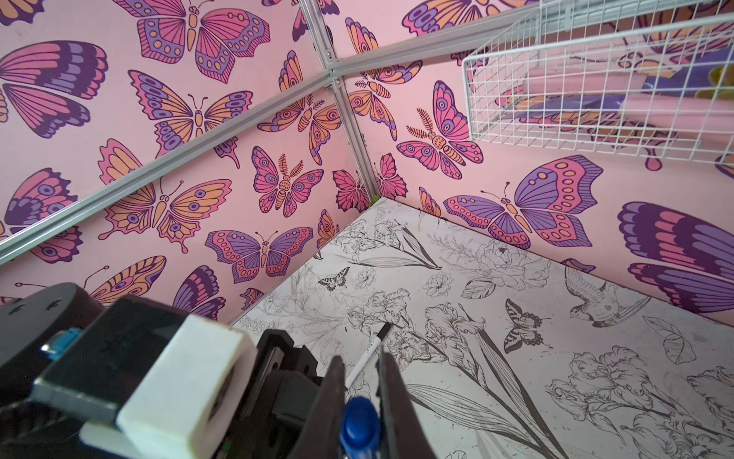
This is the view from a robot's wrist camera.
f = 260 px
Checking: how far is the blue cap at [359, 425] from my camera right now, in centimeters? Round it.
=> About 8 cm.
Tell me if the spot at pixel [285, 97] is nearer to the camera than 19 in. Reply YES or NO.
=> NO
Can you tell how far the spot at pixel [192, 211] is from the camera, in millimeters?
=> Somewhere near 620 mm.
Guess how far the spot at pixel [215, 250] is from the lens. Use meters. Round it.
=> About 0.68 m from the camera.
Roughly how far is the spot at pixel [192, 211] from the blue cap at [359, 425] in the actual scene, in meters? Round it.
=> Close to 0.68 m.
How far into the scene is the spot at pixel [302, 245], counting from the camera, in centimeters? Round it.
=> I'd say 82 cm.
